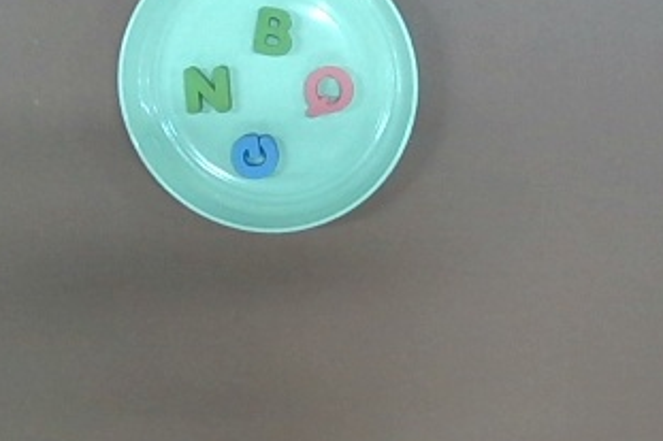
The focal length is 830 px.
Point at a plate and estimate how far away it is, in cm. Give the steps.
Pixel: (269, 69)
Edge pixels: (118, 82), (416, 82)
Size in pixels = 416 - 118 = 298 px
True size ≈ 19.8 cm
Distance = focal length · true size / size in pixels = 830 · 19.8 / 298 = 55.1 cm
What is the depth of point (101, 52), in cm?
56.9
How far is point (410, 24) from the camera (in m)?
0.559
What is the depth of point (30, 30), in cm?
56.7
